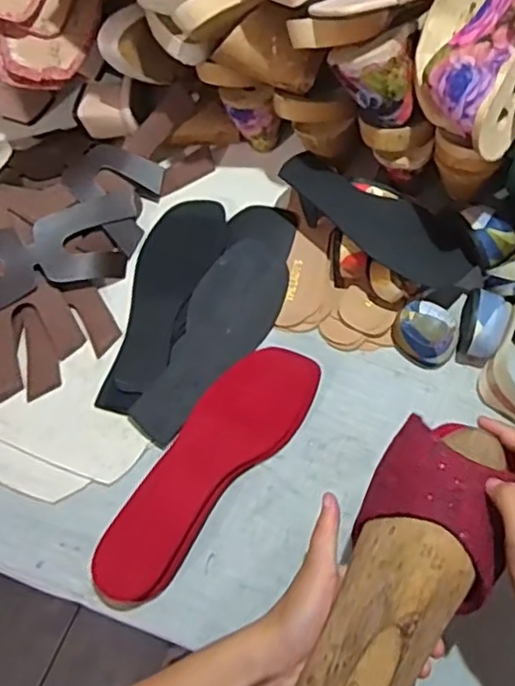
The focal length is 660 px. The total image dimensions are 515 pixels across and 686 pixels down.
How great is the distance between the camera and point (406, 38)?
534mm

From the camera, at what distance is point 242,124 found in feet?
2.20

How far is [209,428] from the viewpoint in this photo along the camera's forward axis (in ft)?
1.92

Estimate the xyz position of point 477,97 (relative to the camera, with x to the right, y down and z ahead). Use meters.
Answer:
(0.167, -0.187, 0.464)

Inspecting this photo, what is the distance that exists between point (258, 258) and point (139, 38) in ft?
0.79

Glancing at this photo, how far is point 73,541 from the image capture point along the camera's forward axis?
1.963ft

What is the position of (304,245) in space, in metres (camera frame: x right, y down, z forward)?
(0.049, -0.101, 0.668)

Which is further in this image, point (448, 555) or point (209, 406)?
point (209, 406)

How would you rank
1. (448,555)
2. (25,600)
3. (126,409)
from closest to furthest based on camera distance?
1. (448,555)
2. (126,409)
3. (25,600)

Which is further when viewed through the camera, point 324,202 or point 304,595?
point 324,202

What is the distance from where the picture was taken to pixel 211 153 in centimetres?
72.5

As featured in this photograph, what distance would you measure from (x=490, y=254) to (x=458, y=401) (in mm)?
140

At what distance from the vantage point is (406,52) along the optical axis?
1.751ft

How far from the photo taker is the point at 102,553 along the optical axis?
564 mm

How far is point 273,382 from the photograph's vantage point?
59.7 centimetres

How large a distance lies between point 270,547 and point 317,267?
262 mm

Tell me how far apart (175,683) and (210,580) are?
15.2cm

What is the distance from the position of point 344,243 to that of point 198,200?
7.01 inches

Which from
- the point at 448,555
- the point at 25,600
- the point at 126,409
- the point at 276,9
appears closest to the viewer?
the point at 448,555

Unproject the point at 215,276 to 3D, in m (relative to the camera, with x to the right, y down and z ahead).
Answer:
(-0.040, -0.068, 0.663)

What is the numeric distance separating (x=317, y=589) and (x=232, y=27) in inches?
17.89

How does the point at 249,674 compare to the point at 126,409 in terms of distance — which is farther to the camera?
the point at 126,409

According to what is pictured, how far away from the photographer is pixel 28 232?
66.7 centimetres
